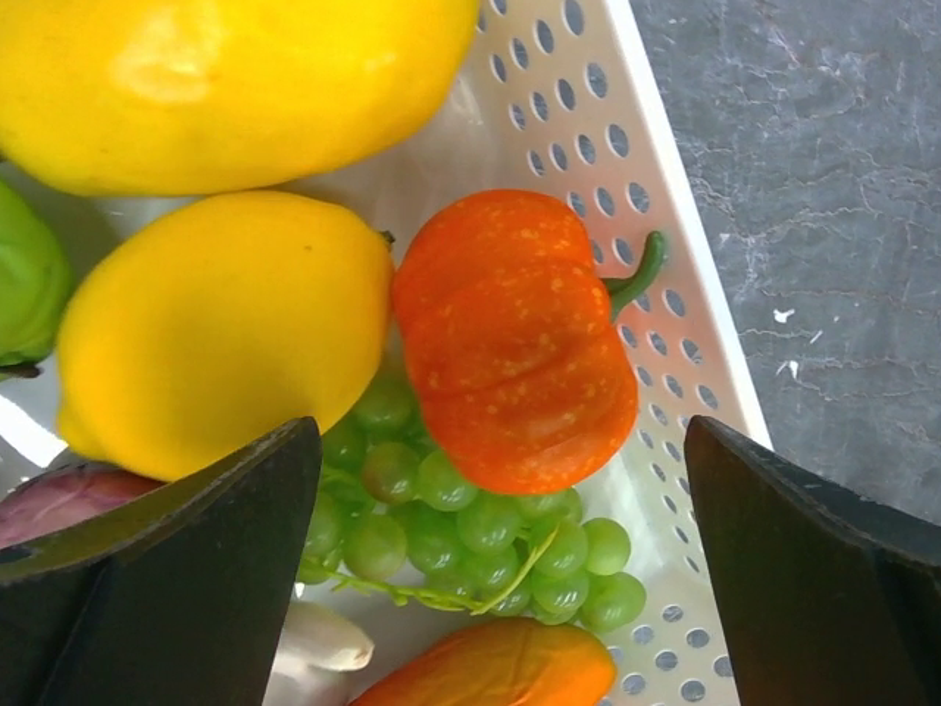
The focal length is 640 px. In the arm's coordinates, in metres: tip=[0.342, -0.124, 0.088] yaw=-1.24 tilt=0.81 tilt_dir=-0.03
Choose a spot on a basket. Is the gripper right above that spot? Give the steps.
Basket: at (549, 125)
Going straight down, the gripper lands at: (501, 434)
Gap right in the image: about 0.026 m
Gap up in the image: about 0.078 m
Image right, in the arm's axes = (cos(yaw), sin(yaw)) = (cos(-1.24), sin(-1.24)) = (0.325, -0.946)
Image up, in the arm's axes = (-sin(yaw), cos(yaw)) = (0.946, 0.325)
Move = gap right * image right + gap up * image up = 0.026 * (0.325, -0.946) + 0.078 * (0.946, 0.325) = (0.082, 0.001) m
Target = tip + move = (0.342, -0.124) + (0.082, 0.001) = (0.424, -0.123) m
Length of the move = sqrt(0.082^2 + 0.001^2) = 0.082 m
Lined up (within 0.02 m)? 0.082 >= 0.02, so no
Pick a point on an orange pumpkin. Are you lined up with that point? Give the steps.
Orange pumpkin: at (506, 308)
Going straight down, the gripper lands at: (501, 434)
Gap right in the image: about 0.001 m
Gap up in the image: about 0.029 m
Image right, in the arm's axes = (cos(yaw), sin(yaw)) = (cos(-1.24), sin(-1.24)) = (0.325, -0.946)
Image up, in the arm's axes = (-sin(yaw), cos(yaw)) = (0.946, 0.325)
Move = gap right * image right + gap up * image up = 0.001 * (0.325, -0.946) + 0.029 * (0.946, 0.325) = (0.028, 0.008) m
Target = tip + move = (0.342, -0.124) + (0.028, 0.008) = (0.370, -0.116) m
Length of the move = sqrt(0.028^2 + 0.008^2) = 0.029 m
Lined up (within 0.02 m)? 0.029 >= 0.02, so no
